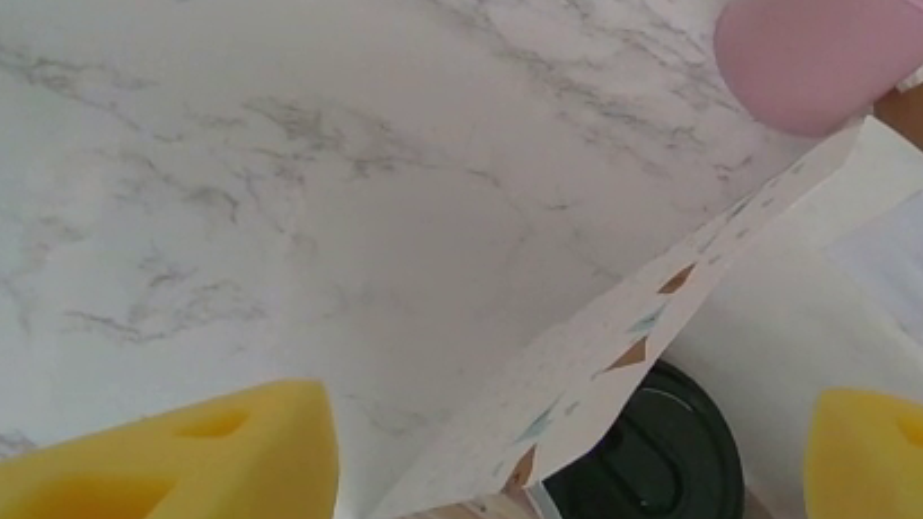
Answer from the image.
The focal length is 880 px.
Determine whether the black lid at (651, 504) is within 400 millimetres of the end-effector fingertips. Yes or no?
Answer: Yes
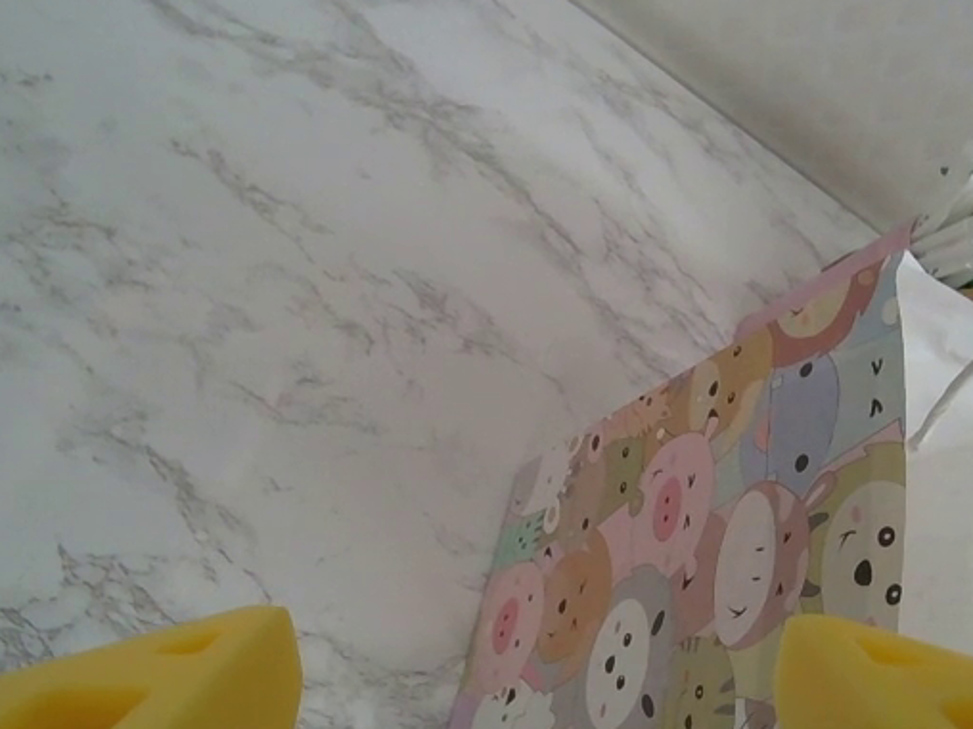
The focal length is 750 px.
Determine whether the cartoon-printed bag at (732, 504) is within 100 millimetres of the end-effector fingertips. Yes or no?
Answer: No
